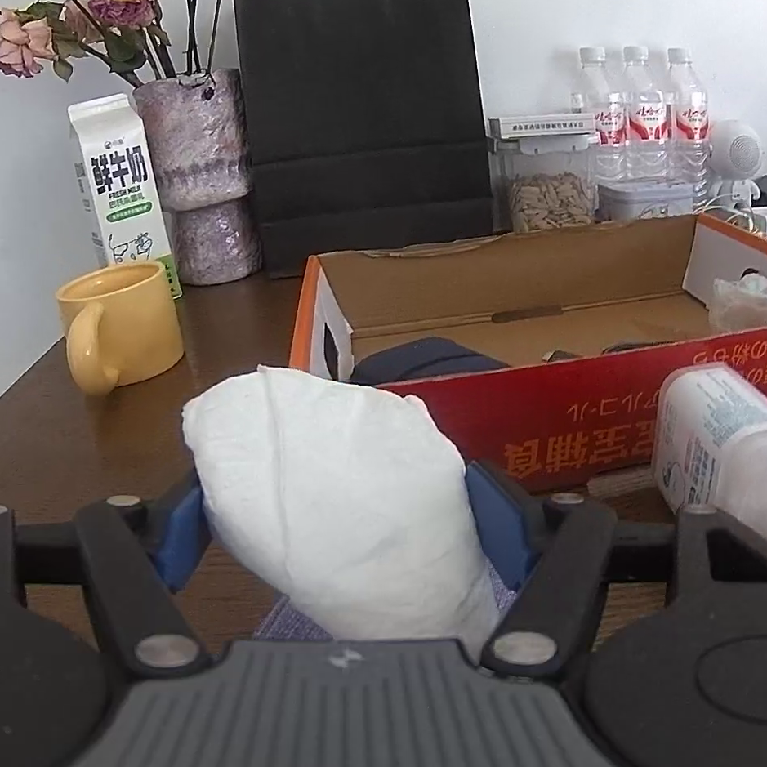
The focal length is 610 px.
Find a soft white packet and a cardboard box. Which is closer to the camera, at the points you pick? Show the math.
Soft white packet: at (335, 490), depth ≈ 12.9 cm
Cardboard box: at (585, 291), depth ≈ 47.1 cm
Comparison: 12.9 < 47.1
Closer to the camera: soft white packet
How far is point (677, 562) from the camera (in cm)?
7.4
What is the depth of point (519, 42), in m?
0.683
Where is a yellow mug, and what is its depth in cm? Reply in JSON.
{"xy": [117, 313], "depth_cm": 43.7}
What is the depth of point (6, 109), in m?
0.726
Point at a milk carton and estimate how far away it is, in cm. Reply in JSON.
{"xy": [113, 169], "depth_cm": 58.9}
